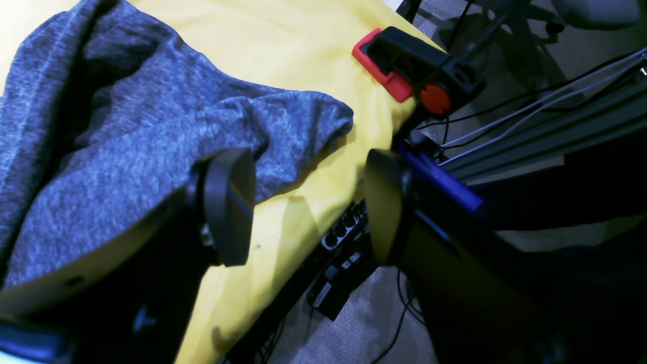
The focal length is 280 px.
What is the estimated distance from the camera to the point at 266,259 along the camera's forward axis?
0.17 metres

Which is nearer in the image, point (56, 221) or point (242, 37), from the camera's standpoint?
point (56, 221)

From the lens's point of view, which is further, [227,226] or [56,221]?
[56,221]

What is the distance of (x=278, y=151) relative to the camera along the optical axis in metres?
0.17

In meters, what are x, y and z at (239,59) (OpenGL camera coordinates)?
(-0.057, 0.086, -0.194)

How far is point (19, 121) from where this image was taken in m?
0.15

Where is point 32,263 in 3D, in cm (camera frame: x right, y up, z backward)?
(-15.0, -4.2, -14.1)

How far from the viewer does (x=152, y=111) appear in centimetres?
17.9

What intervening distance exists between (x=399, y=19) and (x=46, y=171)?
0.845 feet

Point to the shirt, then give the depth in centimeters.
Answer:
[151, 136], 16.4 centimeters

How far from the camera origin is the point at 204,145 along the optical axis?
0.16 meters

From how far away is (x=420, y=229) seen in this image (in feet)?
0.25

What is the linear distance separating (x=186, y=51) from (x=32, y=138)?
98 mm

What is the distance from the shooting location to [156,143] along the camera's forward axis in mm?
162

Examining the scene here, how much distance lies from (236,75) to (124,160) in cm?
8.8

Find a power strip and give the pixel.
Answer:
(338, 238)

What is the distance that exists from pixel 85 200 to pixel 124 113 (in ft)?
0.20

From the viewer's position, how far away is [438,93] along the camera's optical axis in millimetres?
171

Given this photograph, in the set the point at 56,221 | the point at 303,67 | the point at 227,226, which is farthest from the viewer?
the point at 303,67
